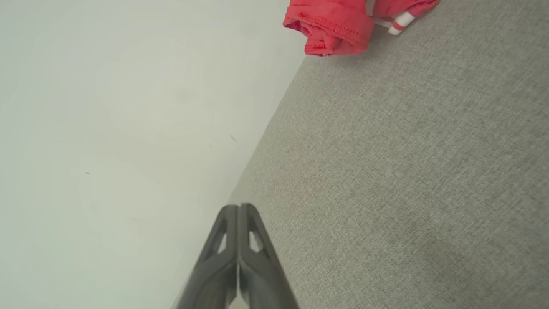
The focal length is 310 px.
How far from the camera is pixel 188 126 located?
0.60 metres

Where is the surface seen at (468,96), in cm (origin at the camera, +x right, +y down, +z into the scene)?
(10.6, -3.1, 18.3)

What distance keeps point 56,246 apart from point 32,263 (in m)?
0.08

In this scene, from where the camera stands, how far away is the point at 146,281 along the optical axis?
714mm

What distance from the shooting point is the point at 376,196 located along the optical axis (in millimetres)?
206

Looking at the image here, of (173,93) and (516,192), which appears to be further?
(173,93)

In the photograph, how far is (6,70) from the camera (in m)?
0.50

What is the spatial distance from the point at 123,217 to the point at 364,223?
1.955 feet

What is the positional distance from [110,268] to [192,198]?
0.29 meters

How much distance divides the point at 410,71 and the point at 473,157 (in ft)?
0.30

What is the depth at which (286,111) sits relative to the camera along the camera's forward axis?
42.5cm

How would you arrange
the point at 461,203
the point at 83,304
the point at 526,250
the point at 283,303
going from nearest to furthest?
the point at 283,303 → the point at 526,250 → the point at 461,203 → the point at 83,304

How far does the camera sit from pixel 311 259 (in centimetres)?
23.6

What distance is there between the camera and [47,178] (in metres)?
0.57

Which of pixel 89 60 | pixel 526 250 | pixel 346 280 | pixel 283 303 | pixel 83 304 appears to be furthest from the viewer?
pixel 83 304

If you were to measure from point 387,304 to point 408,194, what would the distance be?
0.216ft

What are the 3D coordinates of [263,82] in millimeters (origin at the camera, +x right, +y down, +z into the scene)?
(-25, -132, 597)

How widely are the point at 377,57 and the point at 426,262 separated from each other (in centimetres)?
18.3

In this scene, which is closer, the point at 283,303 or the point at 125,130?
the point at 283,303

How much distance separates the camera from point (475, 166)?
16.1 centimetres

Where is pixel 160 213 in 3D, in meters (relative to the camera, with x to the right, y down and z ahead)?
(-0.259, 0.130, 0.652)

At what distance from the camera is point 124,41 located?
523 millimetres
